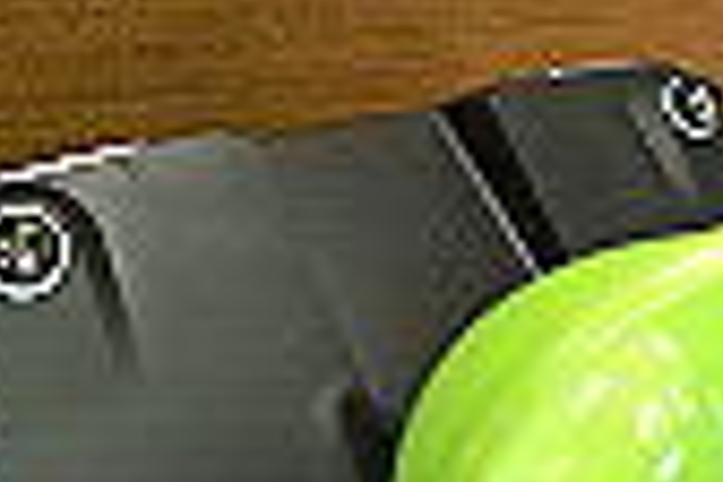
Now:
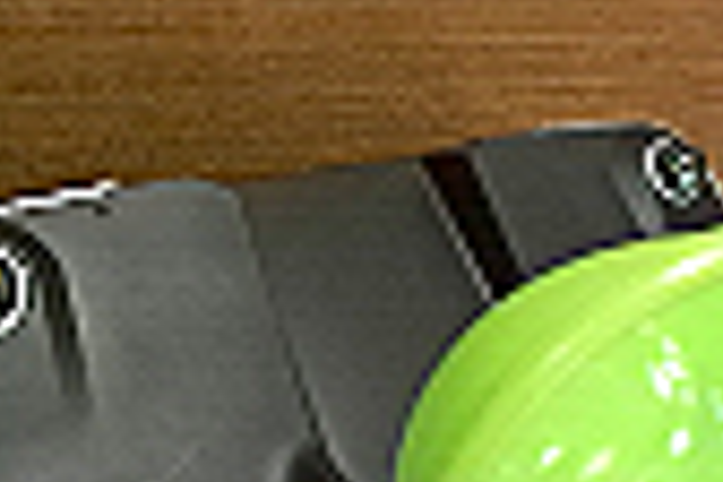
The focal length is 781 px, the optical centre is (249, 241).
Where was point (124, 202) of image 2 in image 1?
[155, 159]
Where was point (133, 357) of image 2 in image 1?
[173, 308]
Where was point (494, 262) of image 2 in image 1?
[520, 207]
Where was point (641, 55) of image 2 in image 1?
[654, 1]
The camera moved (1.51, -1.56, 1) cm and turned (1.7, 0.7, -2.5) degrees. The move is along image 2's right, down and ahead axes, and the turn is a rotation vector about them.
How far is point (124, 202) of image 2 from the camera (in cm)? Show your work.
Match in image 1: (155, 159)
Lens distortion: small
Without the rotation = (155, 159) rotated by (-1.7, -0.7, 2.5) degrees = (149, 178)
Parallax in x = 149 - 124 = 25 px
Pixels from centre = 149 - 249 = -100 px
Depth = (focal length * move right - pixels from centre * move ahead) / parallax = (781 * 1.51 - (-100) * 1) / 25 = (1179.31 - (-100)) / 25 = 1279.31 / 25 = 51.2 cm
